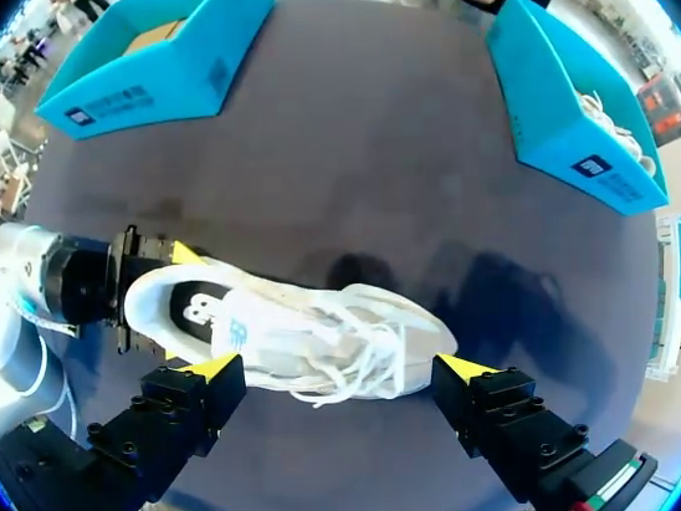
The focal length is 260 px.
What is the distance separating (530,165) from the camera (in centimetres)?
28.7

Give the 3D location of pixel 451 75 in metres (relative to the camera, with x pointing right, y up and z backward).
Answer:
(0.166, 0.271, -0.298)

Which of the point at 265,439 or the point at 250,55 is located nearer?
the point at 265,439

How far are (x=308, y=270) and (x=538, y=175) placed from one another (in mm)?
347

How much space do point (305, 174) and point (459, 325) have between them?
0.239 metres

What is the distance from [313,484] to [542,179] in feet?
1.724

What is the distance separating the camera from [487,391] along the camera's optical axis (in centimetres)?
6.7

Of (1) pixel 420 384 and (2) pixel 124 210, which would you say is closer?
(1) pixel 420 384

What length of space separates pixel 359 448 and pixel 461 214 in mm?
300

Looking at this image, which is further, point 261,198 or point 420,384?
point 261,198

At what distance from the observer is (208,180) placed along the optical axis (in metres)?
0.273

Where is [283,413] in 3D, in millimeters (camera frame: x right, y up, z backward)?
(-63, -176, -250)

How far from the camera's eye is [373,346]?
173 mm

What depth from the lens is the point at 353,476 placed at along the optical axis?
9.54 inches

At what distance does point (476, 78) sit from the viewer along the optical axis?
0.300 metres

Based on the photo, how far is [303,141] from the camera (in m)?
0.280

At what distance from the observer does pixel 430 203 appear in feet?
0.910
